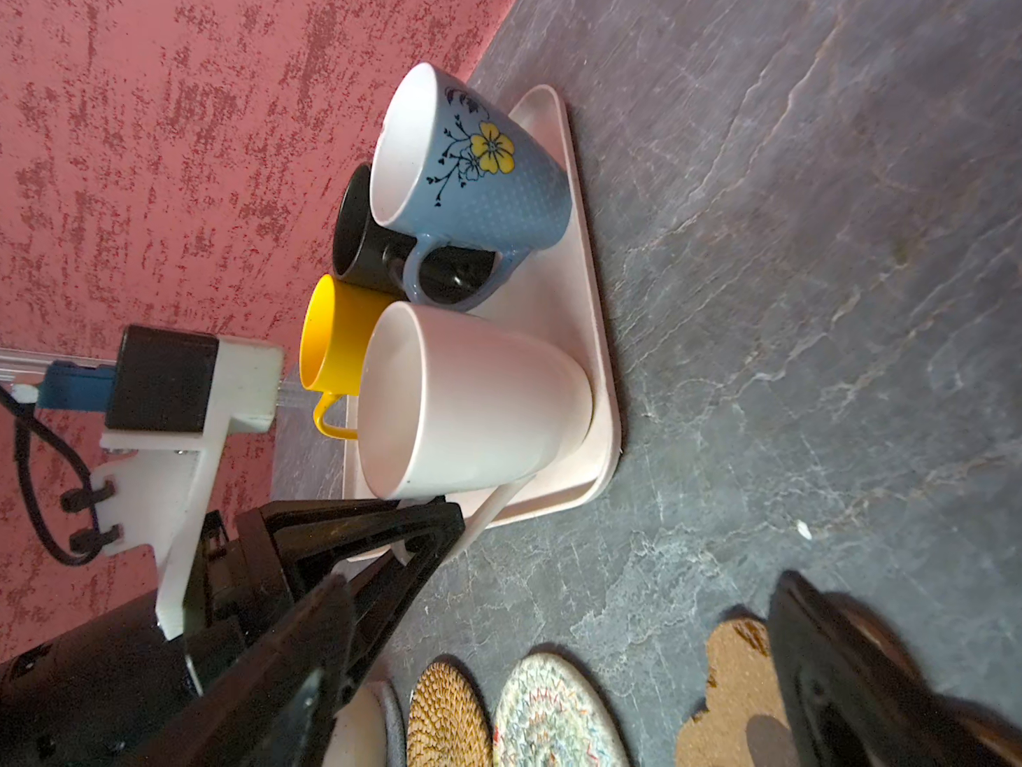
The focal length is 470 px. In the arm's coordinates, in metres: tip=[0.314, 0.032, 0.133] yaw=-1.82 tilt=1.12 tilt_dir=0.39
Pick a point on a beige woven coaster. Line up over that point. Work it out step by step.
Beige woven coaster: at (448, 721)
Going straight down, the gripper lands at: (811, 562)
Offset right in the image: about -0.242 m
Offset up in the image: about -0.102 m
Image right, in the arm's axes = (cos(yaw), sin(yaw)) = (cos(-1.82), sin(-1.82)) = (-0.247, -0.969)
Image up, in the arm's axes = (-sin(yaw), cos(yaw)) = (0.969, -0.247)
Move = offset right * image right + offset up * image up = -0.242 * (-0.247, -0.969) + (-0.102) * (0.969, -0.247) = (-0.039, 0.260) m
Goal = tip + move = (0.314, 0.032) + (-0.039, 0.260) = (0.275, 0.292) m
Length of the move = sqrt((-0.039)^2 + 0.260^2) = 0.263 m
Lined up before moving (within 0.02 m)? 0.263 >= 0.02, so no
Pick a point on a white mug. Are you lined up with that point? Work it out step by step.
White mug: at (476, 397)
Going straight down, the gripper lands at: (811, 562)
Offset right in the image: about -0.090 m
Offset up in the image: about 0.060 m
Image right, in the arm's axes = (cos(yaw), sin(yaw)) = (cos(-1.82), sin(-1.82)) = (-0.247, -0.969)
Image up, in the arm's axes = (-sin(yaw), cos(yaw)) = (0.969, -0.247)
Move = offset right * image right + offset up * image up = -0.090 * (-0.247, -0.969) + 0.060 * (0.969, -0.247) = (0.080, 0.072) m
Goal = tip + move = (0.314, 0.032) + (0.080, 0.072) = (0.394, 0.104) m
Length of the move = sqrt(0.080^2 + 0.072^2) = 0.108 m
Lined up (within 0.02 m)? 0.108 >= 0.02, so no
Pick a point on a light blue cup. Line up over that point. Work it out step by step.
Light blue cup: at (471, 185)
Going straight down, the gripper lands at: (811, 562)
Offset right in the image: about -0.100 m
Offset up in the image: about 0.165 m
Image right, in the arm's axes = (cos(yaw), sin(yaw)) = (cos(-1.82), sin(-1.82)) = (-0.247, -0.969)
Image up, in the arm's axes = (-sin(yaw), cos(yaw)) = (0.969, -0.247)
Move = offset right * image right + offset up * image up = -0.100 * (-0.247, -0.969) + 0.165 * (0.969, -0.247) = (0.185, 0.056) m
Goal = tip + move = (0.314, 0.032) + (0.185, 0.056) = (0.499, 0.088) m
Length of the move = sqrt(0.185^2 + 0.056^2) = 0.193 m
Lined up before moving (within 0.02 m)? 0.193 >= 0.02, so no
